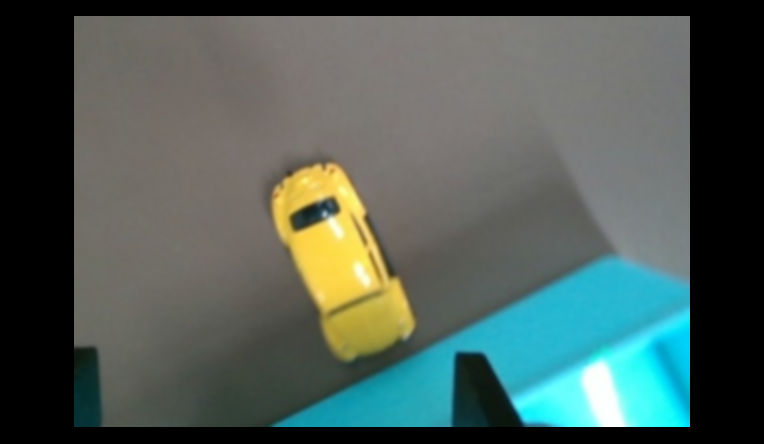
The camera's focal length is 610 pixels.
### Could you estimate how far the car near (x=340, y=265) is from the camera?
0.309 m

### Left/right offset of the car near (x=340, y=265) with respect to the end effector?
0.022 m right

